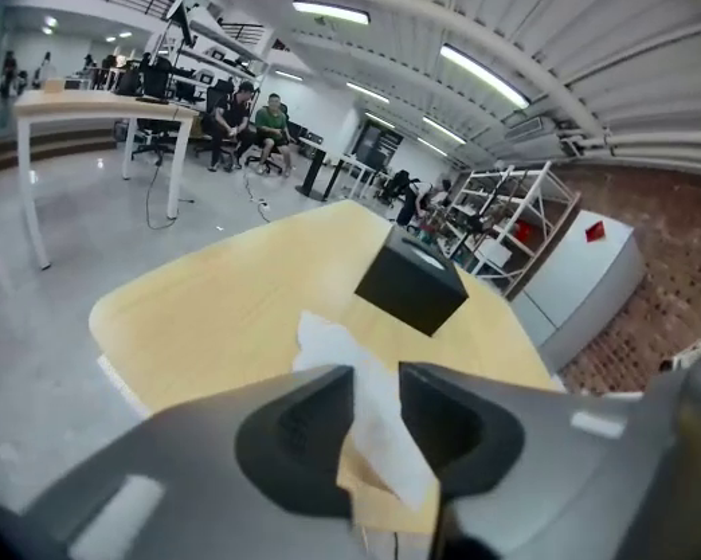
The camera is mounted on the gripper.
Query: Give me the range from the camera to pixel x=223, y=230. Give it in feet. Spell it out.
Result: five feet
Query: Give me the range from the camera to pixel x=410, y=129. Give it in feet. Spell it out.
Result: fifteen feet
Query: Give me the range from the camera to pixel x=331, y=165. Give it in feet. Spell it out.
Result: twenty feet
